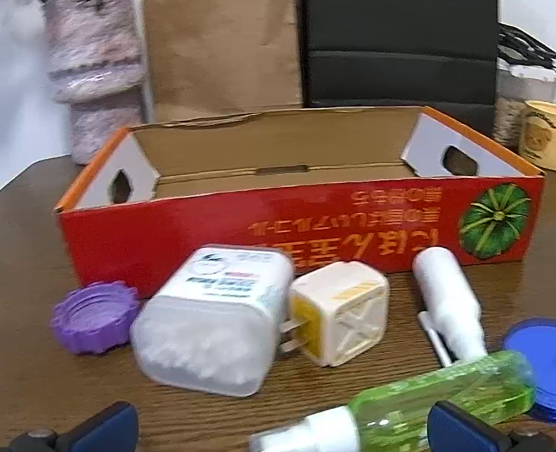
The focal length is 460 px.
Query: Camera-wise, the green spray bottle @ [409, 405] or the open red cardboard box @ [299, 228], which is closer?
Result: The green spray bottle, by the look of it.
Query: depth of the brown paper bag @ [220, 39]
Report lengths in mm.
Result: Depth: 576 mm.
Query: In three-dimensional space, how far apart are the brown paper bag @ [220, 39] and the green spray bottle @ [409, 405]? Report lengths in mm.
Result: About 537 mm apart.
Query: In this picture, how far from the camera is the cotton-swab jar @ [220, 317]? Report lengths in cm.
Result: It's about 20.7 cm away.
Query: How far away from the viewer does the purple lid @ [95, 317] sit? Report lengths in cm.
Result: 24.8 cm or so.
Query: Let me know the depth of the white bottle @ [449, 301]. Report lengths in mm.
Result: 236 mm.
